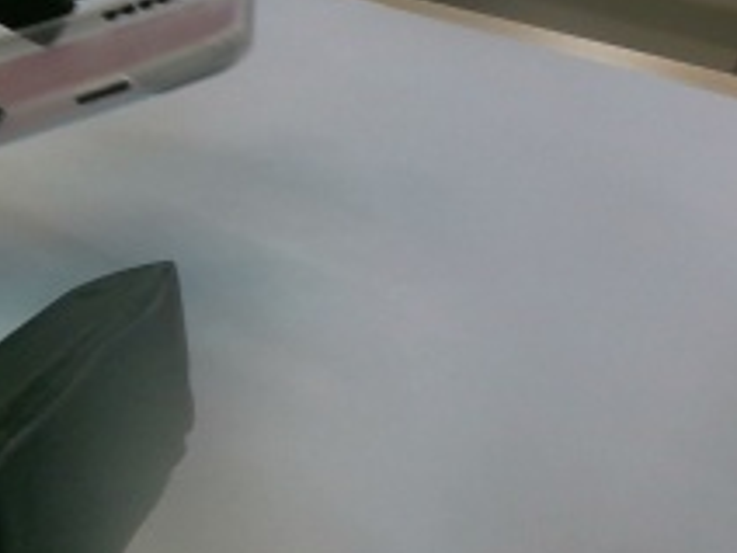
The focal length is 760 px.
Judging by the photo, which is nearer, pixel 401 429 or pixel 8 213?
pixel 401 429

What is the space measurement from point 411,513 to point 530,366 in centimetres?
6.6

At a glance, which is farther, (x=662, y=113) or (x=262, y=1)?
(x=262, y=1)

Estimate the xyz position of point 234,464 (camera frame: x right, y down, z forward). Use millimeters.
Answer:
(-36, 51, 218)

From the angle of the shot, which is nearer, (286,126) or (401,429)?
(401,429)

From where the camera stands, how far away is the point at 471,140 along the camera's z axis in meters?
0.376

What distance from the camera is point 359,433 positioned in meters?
0.224

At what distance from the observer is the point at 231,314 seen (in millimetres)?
273

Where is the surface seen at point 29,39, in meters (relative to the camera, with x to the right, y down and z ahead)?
(-0.118, -0.084, 0.282)

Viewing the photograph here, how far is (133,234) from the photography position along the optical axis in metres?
0.318

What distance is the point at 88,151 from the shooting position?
38.4cm

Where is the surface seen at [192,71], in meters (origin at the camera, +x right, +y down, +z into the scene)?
(-0.050, -0.060, 0.225)

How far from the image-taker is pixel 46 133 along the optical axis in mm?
401

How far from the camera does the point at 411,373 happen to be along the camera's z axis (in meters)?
0.242

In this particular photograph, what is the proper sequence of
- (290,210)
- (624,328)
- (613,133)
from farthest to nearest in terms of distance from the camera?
(613,133)
(290,210)
(624,328)

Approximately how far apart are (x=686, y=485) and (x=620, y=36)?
1483 mm

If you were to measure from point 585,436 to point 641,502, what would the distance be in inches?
1.03

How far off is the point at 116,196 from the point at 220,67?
137 millimetres

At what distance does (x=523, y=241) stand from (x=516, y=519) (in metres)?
0.132

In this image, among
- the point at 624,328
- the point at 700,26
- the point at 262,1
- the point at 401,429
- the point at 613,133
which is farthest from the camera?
the point at 700,26

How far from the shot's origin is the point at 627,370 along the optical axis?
0.237 m

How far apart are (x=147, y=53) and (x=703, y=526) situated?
21.1 centimetres

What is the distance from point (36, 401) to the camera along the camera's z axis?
6.7cm
